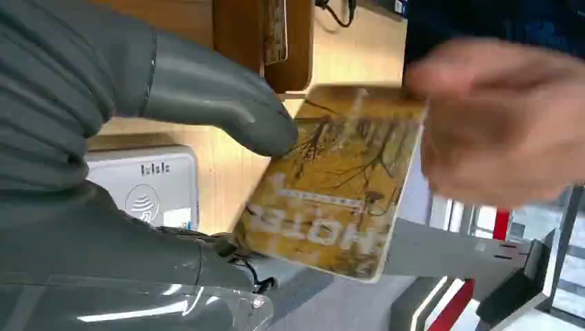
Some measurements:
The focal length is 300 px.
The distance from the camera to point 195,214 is 10.7 inches.
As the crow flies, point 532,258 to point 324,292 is 51.4 inches.
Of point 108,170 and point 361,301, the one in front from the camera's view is point 108,170.
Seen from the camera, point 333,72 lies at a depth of 16.5 inches.
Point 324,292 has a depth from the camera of 78.1 inches.
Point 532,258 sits 36.6 inches from the camera.
